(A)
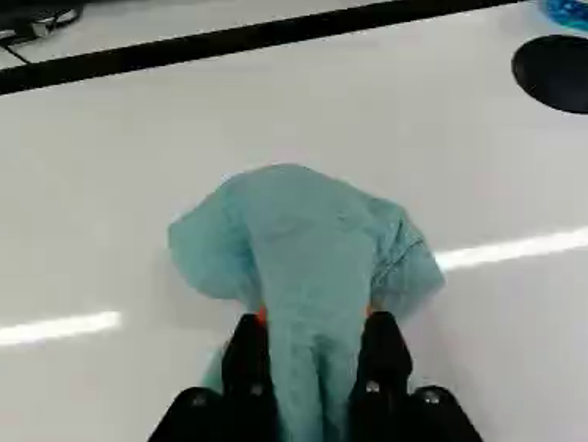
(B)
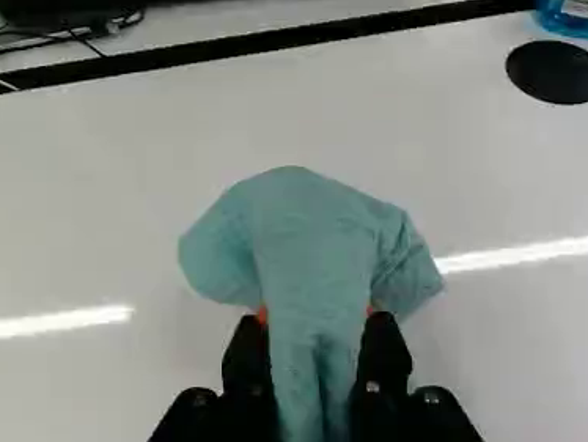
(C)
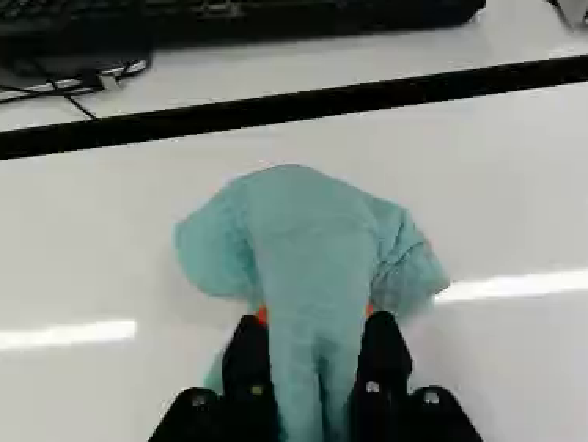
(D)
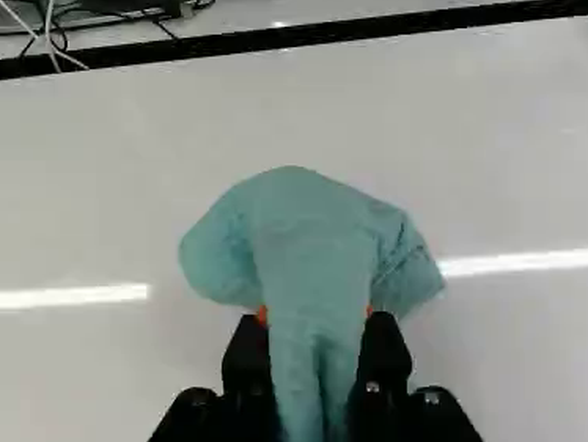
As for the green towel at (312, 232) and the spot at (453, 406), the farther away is the green towel at (312, 232).
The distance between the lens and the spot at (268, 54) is 38.2 centimetres.
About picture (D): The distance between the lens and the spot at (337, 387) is 11.9 centimetres.
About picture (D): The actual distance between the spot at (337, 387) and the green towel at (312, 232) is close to 5.7 centimetres.
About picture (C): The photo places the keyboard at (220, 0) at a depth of 32.5 centimetres.
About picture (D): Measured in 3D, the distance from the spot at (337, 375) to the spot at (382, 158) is 21.8 centimetres.
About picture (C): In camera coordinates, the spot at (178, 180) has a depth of 26.9 centimetres.
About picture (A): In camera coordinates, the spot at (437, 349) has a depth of 18.9 centimetres.
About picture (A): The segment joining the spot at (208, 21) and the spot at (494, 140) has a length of 26.5 centimetres.
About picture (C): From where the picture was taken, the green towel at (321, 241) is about 14.3 centimetres away.
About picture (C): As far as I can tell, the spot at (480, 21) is 32.9 centimetres from the camera.
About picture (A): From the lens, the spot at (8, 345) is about 21.2 centimetres away.
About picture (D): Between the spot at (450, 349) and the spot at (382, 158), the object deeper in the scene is the spot at (382, 158).
